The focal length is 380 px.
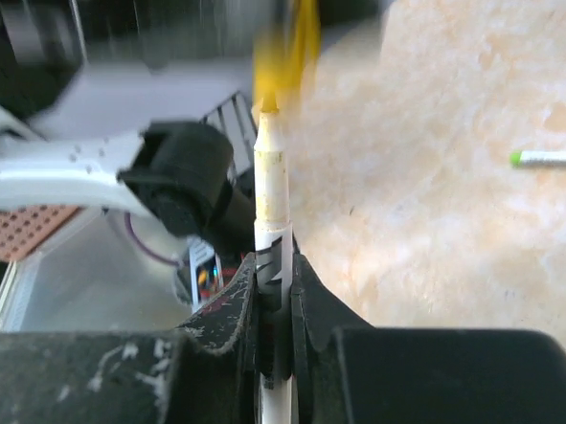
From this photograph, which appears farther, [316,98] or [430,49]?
[316,98]

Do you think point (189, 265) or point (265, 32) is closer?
point (265, 32)

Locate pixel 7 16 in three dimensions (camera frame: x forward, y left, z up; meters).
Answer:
(0.185, 0.135, 0.095)

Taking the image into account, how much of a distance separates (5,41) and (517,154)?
1.105 feet

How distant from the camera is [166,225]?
1.048 ft

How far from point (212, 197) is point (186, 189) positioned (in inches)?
0.91

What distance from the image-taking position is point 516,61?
0.340 metres

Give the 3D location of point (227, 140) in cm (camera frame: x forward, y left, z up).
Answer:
(32.9, 4.8, 6.3)

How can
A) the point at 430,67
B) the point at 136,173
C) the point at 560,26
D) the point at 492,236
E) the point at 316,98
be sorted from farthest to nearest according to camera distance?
the point at 316,98, the point at 430,67, the point at 560,26, the point at 136,173, the point at 492,236

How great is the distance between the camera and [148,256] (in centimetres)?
49.7

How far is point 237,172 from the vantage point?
1.620 ft

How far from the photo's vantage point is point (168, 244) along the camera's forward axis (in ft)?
1.603

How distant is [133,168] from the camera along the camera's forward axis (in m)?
0.294

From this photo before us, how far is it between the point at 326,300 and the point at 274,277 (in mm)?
20

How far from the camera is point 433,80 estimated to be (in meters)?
0.387

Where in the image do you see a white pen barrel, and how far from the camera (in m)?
[270, 184], 0.100 m

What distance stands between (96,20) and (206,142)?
7.81 inches

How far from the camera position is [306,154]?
1.433 ft
